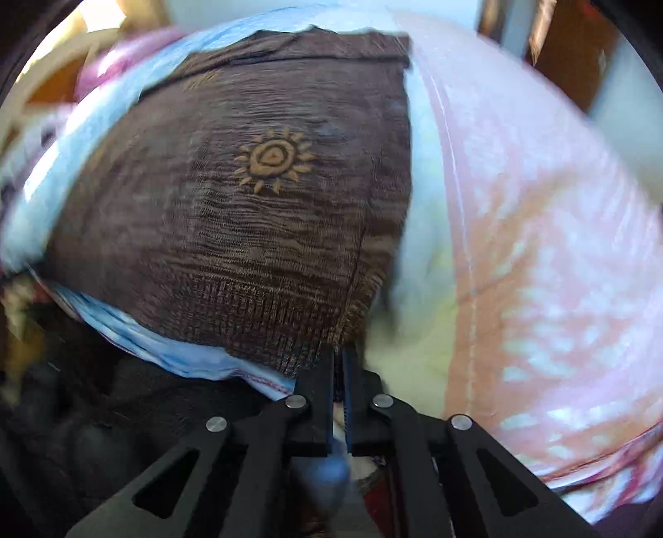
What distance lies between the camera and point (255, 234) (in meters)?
0.134

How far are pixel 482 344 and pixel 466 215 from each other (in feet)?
0.246

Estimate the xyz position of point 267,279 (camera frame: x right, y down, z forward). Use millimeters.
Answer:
(-34, -3, 126)

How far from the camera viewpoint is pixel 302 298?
0.122 meters

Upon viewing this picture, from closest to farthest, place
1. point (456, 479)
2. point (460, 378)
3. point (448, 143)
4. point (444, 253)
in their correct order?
point (456, 479), point (460, 378), point (444, 253), point (448, 143)

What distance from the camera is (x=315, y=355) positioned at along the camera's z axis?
11.7cm

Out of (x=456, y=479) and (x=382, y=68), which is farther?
(x=382, y=68)

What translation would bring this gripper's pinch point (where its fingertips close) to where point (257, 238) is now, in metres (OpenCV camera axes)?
(-0.043, -0.062, 0.004)

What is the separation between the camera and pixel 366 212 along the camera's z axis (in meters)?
0.130

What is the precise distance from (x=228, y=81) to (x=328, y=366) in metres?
0.292

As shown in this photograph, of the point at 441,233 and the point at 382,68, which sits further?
the point at 382,68

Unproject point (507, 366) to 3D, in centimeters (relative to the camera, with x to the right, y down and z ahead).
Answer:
(6.8, 3.2, 7.9)

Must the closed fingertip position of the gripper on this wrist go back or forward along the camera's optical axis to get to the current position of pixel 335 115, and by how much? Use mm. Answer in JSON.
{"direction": "forward", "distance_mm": 25}

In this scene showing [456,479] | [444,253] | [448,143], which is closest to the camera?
[456,479]

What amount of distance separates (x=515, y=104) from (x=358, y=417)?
340 millimetres

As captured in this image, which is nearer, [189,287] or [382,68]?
[189,287]

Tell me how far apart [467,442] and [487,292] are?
0.219 ft

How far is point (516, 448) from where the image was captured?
2.47 inches

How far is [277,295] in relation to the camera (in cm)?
12.4

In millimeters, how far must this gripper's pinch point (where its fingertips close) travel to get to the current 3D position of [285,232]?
70

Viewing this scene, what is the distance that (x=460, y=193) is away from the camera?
0.133 m

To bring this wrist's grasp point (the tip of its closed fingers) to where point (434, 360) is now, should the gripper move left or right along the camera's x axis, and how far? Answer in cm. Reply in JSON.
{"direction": "right", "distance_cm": 4.2}

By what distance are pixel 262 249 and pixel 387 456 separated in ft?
0.367

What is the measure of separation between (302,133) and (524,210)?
151 millimetres

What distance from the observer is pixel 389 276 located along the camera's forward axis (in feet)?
0.397

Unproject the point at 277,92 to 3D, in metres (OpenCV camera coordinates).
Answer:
(-0.049, -0.168, 0.172)

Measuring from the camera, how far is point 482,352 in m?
0.089
